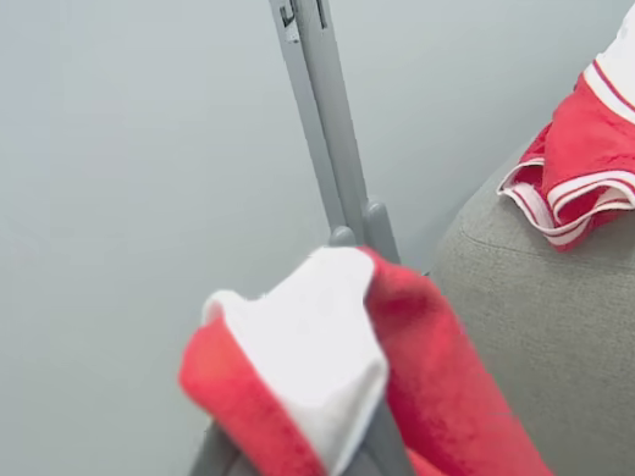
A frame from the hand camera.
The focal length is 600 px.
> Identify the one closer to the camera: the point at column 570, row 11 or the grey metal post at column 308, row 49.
The grey metal post at column 308, row 49
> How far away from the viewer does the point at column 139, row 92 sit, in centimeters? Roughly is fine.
59 cm
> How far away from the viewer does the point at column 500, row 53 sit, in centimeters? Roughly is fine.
100 cm
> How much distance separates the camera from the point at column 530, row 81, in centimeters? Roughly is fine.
108 cm
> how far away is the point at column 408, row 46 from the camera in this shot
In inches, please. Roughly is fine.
33 in
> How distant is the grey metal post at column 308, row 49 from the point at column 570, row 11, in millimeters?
634 mm
